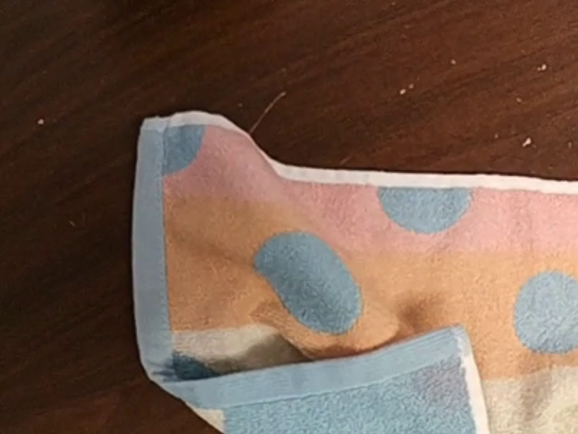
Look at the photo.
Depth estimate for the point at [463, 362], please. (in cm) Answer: 18.5 cm
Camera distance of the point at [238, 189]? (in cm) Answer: 19.2 cm
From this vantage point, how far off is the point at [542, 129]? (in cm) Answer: 22.7 cm
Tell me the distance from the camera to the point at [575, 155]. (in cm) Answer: 22.6 cm
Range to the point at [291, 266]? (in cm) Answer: 18.8 cm
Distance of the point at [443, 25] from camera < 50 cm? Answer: Yes
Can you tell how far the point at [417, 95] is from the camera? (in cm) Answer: 22.7 cm
